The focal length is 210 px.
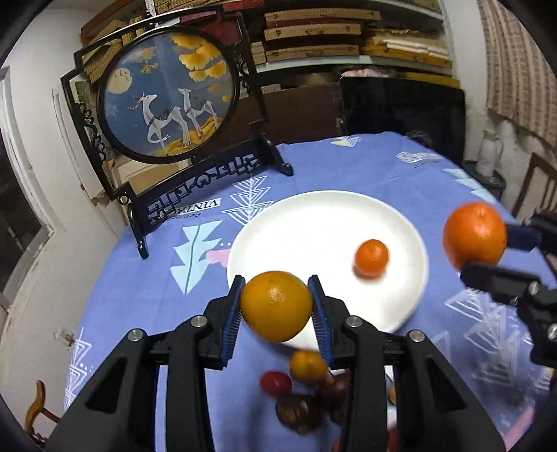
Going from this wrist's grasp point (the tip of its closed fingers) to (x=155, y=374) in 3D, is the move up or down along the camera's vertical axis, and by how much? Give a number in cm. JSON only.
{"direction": "down", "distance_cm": 2.1}

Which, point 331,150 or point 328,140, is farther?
point 328,140

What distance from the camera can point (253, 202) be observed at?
43.5 centimetres

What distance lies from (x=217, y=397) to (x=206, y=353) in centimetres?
17.5

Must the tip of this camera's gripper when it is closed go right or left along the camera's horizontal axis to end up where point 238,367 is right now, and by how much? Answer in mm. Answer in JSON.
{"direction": "left", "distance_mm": 40}

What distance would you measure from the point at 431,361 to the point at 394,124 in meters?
1.30

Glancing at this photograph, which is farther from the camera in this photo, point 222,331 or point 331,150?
point 331,150

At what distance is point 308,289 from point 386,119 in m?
1.25

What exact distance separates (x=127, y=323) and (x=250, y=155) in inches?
17.57

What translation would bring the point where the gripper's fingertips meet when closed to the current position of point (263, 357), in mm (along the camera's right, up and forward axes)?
(-13, -104, 70)

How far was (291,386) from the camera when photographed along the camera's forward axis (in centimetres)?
15.8

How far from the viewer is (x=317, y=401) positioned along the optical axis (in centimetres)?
13.6

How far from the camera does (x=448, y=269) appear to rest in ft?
0.72

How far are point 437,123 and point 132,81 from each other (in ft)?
4.95

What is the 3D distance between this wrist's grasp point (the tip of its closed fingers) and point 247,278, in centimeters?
14.0

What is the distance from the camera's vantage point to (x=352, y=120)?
3.309 ft

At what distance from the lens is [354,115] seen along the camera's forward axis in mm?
988

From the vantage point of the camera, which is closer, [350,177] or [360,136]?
[350,177]

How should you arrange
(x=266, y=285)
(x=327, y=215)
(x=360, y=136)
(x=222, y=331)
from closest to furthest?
(x=222, y=331) < (x=266, y=285) < (x=327, y=215) < (x=360, y=136)

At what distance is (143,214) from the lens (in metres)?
0.40

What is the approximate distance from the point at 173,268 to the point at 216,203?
0.18 meters

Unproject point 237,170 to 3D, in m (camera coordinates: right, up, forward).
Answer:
(-0.091, 0.140, 0.497)

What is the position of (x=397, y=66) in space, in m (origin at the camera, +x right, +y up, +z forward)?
(0.759, 1.009, 0.873)

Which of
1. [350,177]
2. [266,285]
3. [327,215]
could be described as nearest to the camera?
[266,285]

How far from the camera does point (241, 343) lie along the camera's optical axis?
0.711 ft

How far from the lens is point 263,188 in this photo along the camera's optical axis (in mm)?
472

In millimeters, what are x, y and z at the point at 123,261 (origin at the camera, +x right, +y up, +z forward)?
(-323, -71, 368)
